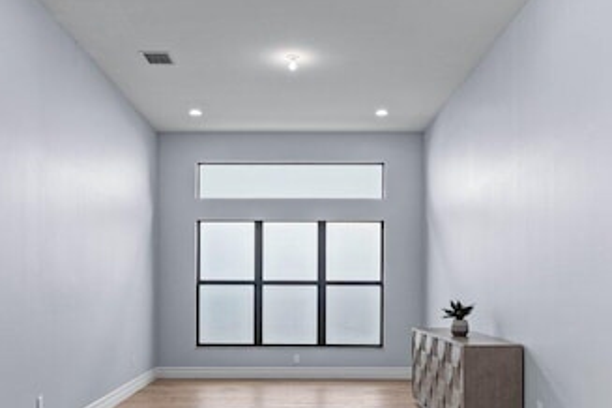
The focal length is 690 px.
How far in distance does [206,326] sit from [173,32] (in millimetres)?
4619

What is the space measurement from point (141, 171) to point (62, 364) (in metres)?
3.46

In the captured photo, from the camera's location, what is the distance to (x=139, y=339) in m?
8.01

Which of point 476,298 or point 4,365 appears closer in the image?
point 4,365

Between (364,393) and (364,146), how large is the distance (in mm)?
3382

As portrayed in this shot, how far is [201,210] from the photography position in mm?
9286

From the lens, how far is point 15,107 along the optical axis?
180 inches

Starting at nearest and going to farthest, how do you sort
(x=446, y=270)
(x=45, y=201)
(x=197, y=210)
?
(x=45, y=201) → (x=446, y=270) → (x=197, y=210)

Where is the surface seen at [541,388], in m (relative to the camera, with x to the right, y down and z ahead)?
(1.62, 1.27, 4.67)

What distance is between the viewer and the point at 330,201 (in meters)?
9.35

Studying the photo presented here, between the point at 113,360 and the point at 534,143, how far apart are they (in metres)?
4.52

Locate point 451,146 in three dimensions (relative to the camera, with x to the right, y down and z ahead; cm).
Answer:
(158, -60, 760)

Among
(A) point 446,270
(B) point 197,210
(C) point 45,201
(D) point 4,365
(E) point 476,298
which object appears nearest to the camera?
(D) point 4,365

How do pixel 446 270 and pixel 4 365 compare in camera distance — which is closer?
pixel 4 365

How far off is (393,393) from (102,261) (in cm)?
360

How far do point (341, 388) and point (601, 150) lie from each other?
512 centimetres

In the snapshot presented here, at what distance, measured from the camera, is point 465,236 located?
275 inches

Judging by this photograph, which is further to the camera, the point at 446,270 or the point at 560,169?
the point at 446,270

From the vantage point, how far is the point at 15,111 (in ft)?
15.0

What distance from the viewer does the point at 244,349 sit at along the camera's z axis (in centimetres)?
910

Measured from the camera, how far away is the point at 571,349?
4176mm

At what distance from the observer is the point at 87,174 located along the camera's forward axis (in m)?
6.14

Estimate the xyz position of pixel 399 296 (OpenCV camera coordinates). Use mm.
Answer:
(1256, 1255, 9191)
